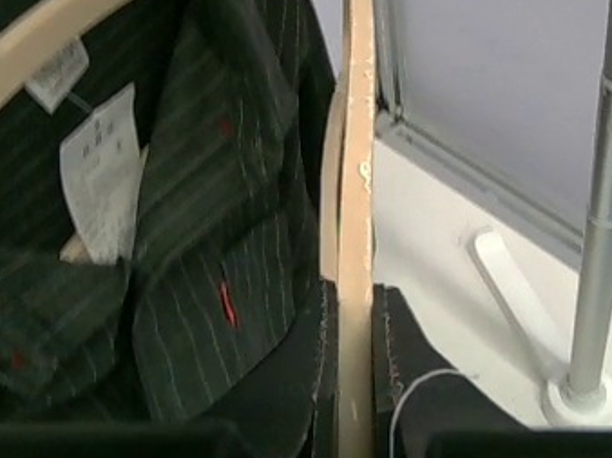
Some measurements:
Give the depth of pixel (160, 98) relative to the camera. 32.1 centimeters
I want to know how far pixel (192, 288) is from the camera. 34.2 centimeters
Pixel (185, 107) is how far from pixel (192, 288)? 8.5 centimeters
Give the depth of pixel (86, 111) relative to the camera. 29.1 centimeters
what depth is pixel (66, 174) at 28.8 centimeters
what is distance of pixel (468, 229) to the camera 70.7 centimeters
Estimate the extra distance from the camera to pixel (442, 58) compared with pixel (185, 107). 45.2 centimeters
